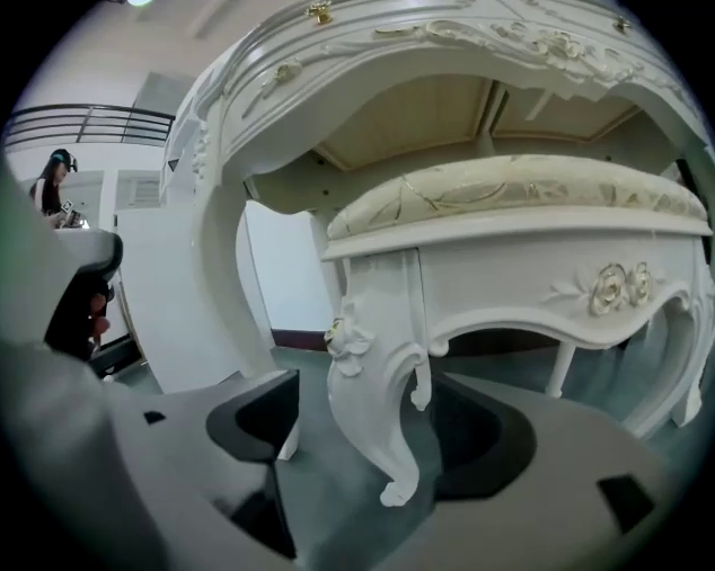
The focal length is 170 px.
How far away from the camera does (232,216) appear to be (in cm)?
21.4

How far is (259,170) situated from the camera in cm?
16.8

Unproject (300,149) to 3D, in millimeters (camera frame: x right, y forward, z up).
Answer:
(-61, 151, 147)

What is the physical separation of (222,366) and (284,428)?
823 mm

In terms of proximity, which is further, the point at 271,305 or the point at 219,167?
the point at 271,305

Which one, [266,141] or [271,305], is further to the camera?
[271,305]

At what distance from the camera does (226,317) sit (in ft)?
0.687

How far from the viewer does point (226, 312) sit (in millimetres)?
211

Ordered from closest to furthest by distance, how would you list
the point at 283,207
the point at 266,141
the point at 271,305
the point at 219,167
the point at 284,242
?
1. the point at 266,141
2. the point at 219,167
3. the point at 283,207
4. the point at 284,242
5. the point at 271,305

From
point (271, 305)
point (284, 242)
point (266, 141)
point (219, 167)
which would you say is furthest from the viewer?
point (271, 305)

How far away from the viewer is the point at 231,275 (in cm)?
22.3

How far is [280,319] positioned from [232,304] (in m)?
0.660

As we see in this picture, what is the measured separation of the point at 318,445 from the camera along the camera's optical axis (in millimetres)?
297

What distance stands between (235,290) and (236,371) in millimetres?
694

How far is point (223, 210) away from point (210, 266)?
0.083 meters

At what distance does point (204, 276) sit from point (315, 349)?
0.676 metres

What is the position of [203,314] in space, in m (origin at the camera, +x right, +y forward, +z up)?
(-0.625, 0.547, -0.116)

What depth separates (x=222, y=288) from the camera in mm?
208

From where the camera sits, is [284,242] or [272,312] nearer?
[284,242]

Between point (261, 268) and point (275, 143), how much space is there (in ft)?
2.497

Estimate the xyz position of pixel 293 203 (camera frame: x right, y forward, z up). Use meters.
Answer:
(-0.146, 0.356, 0.189)

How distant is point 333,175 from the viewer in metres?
0.405

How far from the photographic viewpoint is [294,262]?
2.257ft
